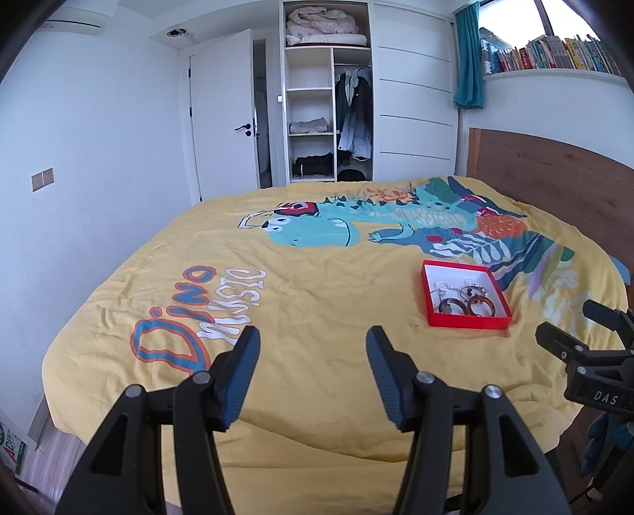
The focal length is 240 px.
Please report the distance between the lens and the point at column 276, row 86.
Around 1792 millimetres.
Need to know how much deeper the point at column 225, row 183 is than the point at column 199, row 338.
Around 1754 millimetres.
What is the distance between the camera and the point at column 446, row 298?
Around 495 millimetres.
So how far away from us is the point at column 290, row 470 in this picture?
Around 223 millimetres.
